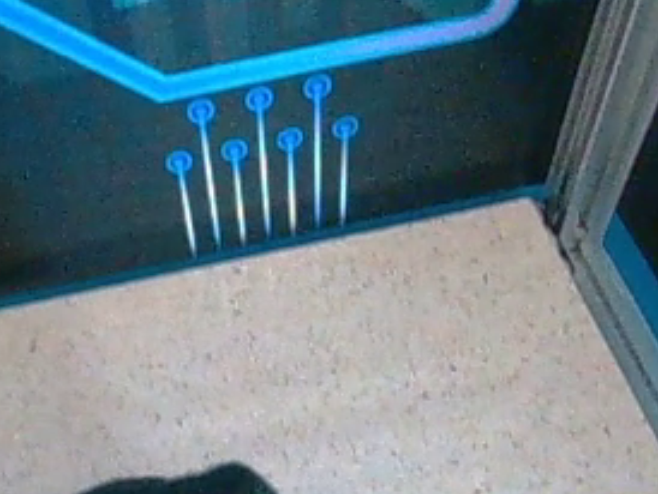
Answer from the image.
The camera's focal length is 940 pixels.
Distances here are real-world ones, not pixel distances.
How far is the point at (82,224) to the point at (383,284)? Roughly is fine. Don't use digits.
Twenty-one centimetres.
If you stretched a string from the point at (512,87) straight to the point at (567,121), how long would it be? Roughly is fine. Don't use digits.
Six centimetres.
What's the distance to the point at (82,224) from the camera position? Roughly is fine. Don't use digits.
Sixty-three centimetres.
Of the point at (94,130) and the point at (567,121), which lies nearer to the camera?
The point at (94,130).
